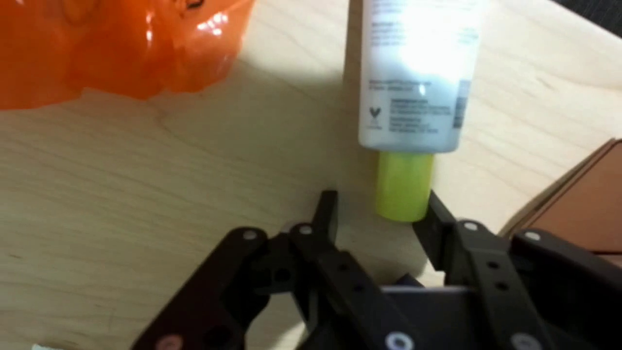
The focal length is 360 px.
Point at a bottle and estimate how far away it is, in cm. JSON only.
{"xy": [420, 32], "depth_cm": 12.0}
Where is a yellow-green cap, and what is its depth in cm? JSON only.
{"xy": [405, 168], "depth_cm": 13.4}
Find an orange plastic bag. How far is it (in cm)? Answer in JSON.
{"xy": [132, 47], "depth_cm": 12.3}
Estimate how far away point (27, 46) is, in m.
0.114
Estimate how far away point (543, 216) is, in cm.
16.8
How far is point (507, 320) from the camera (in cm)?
7.5
